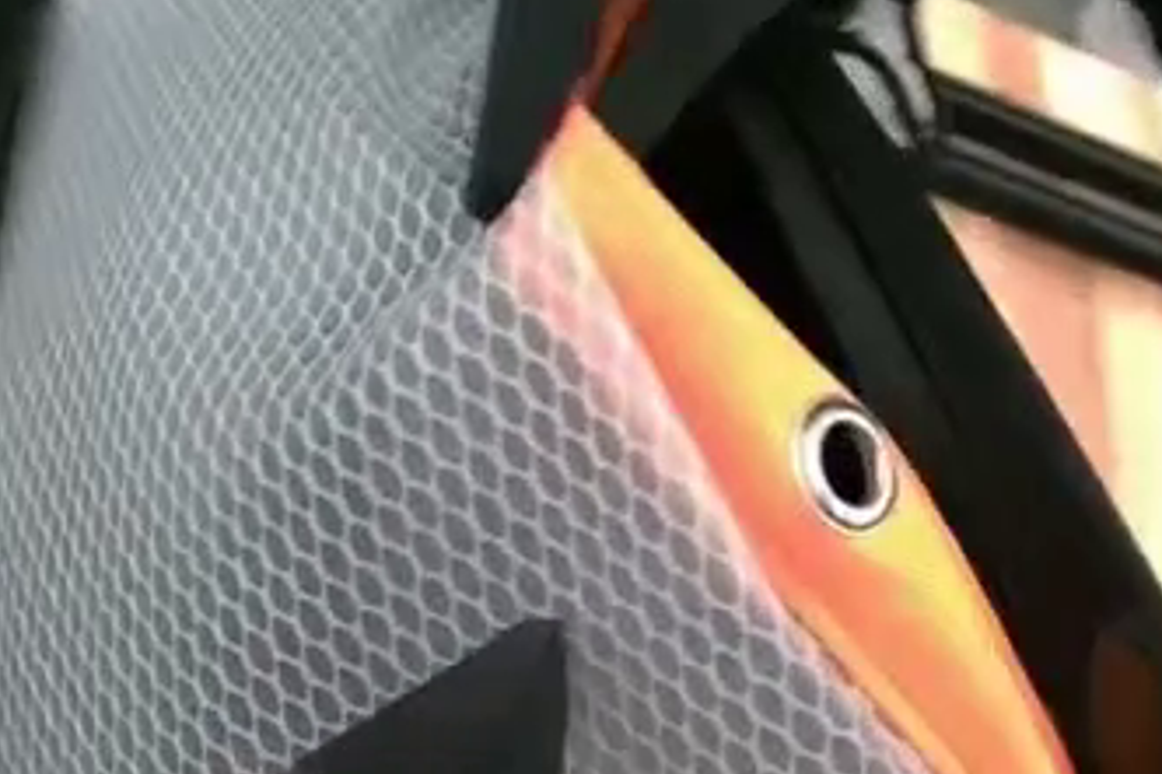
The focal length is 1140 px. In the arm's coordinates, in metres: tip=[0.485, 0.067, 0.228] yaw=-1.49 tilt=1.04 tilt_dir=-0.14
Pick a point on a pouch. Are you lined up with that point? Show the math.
Pouch: at (638, 632)
Going straight down, the gripper lands at: (820, 655)
Gap right in the image: about -0.018 m
Gap up in the image: about 0.000 m
Image right, in the arm's axes = (cos(yaw), sin(yaw)) = (cos(-1.49), sin(-1.49)) = (0.081, -0.997)
Image up, in the arm's axes = (-sin(yaw), cos(yaw)) = (0.997, 0.081)
Move = gap right * image right + gap up * image up = -0.018 * (0.081, -0.997) + 0.000 * (0.997, 0.081) = (-0.001, 0.018) m
Goal = tip + move = (0.485, 0.067) + (-0.001, 0.018) = (0.484, 0.085) m
Length of the move = sqrt((-0.001)^2 + 0.018^2) = 0.018 m
Lined up (within 0.02 m)? 0.018 < 0.02, so yes
